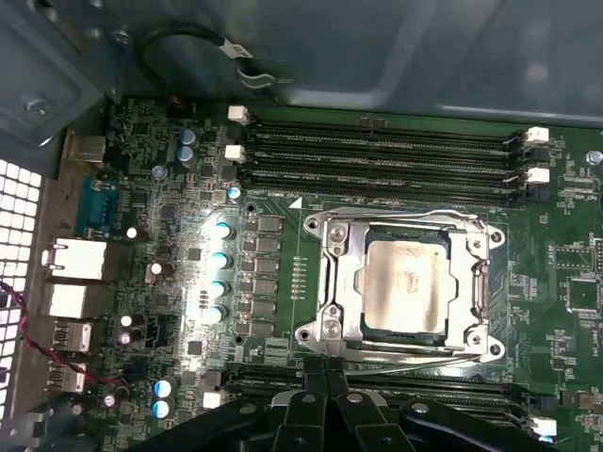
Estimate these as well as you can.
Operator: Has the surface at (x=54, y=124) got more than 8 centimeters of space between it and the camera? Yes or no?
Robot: yes
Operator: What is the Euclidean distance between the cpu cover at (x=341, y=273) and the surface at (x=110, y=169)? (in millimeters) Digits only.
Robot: 124
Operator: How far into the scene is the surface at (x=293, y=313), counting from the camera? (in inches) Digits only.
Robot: 7.3
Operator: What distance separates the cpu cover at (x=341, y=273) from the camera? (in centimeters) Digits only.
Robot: 18.4
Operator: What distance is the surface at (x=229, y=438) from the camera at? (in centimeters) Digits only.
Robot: 9.9
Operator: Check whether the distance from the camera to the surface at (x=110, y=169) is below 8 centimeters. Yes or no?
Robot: no
